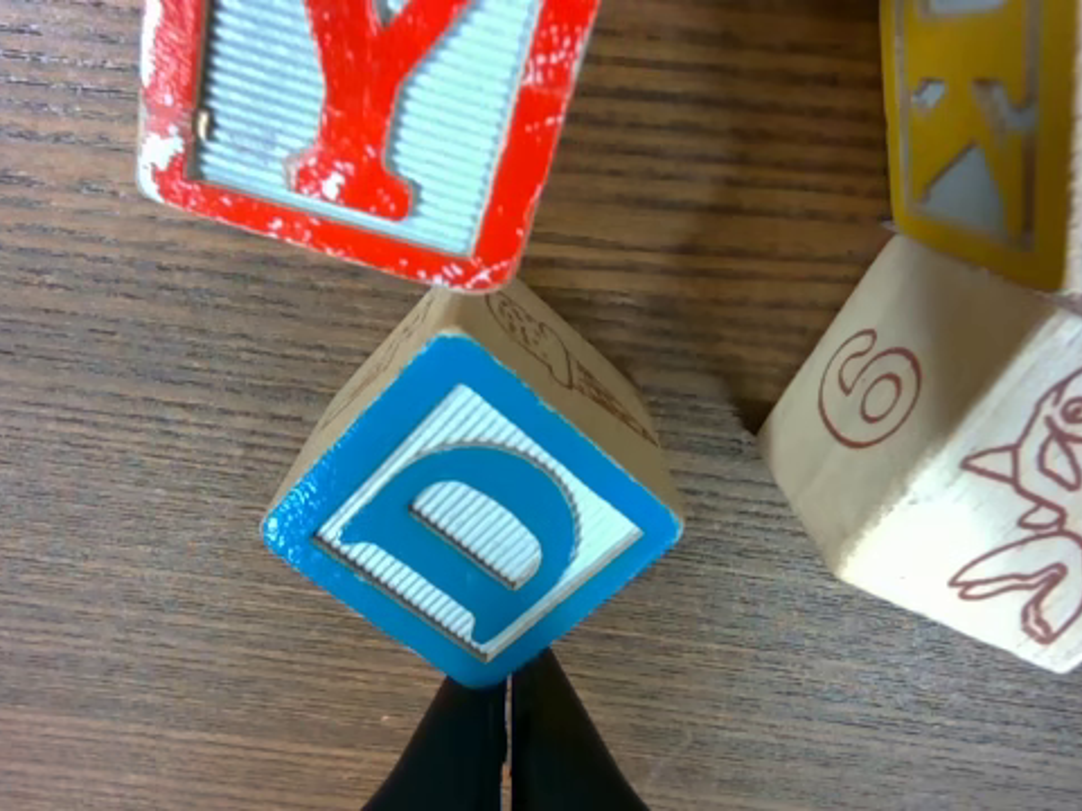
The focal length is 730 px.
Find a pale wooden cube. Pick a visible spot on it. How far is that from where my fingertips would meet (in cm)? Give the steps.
Where the fingertips would meet: at (507, 672), depth ≈ 9.5 cm
Pale wooden cube: at (999, 451), depth ≈ 6.3 cm
Forward = object depth - fingertip depth = 6.3 - 9.5 = -3.2 cm
Right of the fingertips ≈ 4.3 cm
Down from the fingertips ≈ -3.1 cm
Distance = √(forward² + right² + down²) = √((-3.2)² + 4.3² + (-3.1)²) = 6.2 cm
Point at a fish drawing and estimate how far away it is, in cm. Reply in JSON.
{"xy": [1074, 462], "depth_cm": 6.3}
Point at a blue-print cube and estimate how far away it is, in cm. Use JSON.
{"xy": [474, 510], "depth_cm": 6.6}
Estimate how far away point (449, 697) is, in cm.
7.4
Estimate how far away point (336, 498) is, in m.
0.065
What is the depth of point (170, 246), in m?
0.088
